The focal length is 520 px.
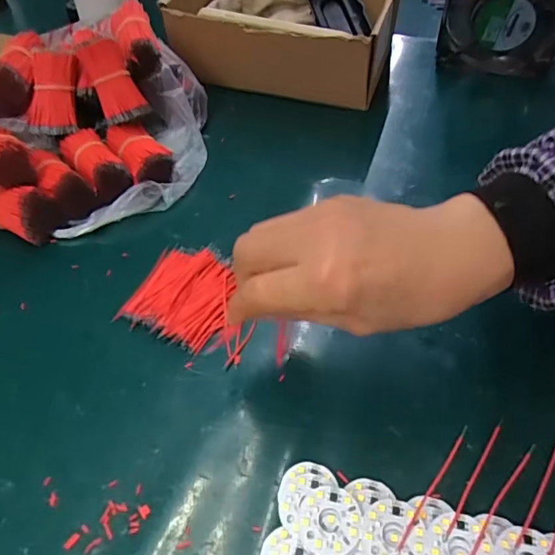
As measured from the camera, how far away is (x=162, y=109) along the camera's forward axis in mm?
466

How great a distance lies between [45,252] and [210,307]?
140 millimetres

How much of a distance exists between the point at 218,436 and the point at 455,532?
130 millimetres

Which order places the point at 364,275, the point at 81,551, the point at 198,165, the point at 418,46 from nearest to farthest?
1. the point at 364,275
2. the point at 81,551
3. the point at 198,165
4. the point at 418,46

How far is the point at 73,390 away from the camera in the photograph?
32.5 cm

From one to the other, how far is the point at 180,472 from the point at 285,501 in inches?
2.31

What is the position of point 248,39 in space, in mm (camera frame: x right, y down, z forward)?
(-28, -226, 463)

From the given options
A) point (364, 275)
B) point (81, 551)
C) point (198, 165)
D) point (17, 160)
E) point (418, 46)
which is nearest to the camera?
point (364, 275)

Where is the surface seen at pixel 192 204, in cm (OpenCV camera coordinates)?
(-7.0, -6.3, 42.3)

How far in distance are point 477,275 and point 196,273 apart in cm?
19.1

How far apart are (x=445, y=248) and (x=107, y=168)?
0.896 ft

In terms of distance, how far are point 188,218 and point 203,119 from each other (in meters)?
0.121

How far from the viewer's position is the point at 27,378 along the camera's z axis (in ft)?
1.080

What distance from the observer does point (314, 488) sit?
0.282 meters

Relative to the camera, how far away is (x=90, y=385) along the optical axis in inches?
12.84

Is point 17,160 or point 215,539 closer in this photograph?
point 215,539

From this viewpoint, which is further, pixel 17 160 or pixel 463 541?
pixel 17 160

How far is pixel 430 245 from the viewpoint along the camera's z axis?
24.6cm

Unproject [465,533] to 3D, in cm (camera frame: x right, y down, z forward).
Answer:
(9.0, 12.0, 26.2)

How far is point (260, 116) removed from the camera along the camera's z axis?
1.664ft

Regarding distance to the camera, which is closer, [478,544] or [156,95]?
[478,544]

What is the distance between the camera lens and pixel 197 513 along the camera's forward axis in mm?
281

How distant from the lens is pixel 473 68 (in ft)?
1.751
